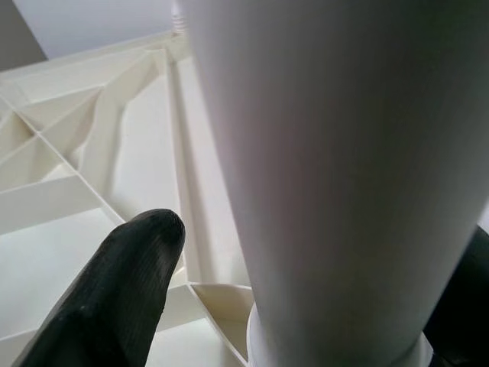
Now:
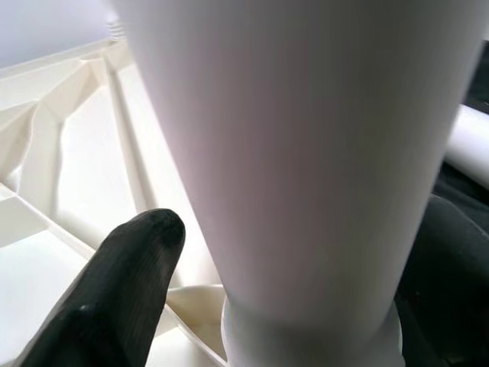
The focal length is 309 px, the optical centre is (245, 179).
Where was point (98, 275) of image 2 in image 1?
on the gripper
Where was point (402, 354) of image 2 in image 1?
out of view
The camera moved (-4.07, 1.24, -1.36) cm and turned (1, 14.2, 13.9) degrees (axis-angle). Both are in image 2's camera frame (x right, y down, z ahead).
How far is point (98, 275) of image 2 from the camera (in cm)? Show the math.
Match in image 1: it moves with the camera, so can't triangulate
Depth by eye: about 6.1 cm
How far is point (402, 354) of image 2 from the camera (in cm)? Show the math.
Match in image 1: out of view, so can't triangulate
Depth by eye: about 6.8 cm
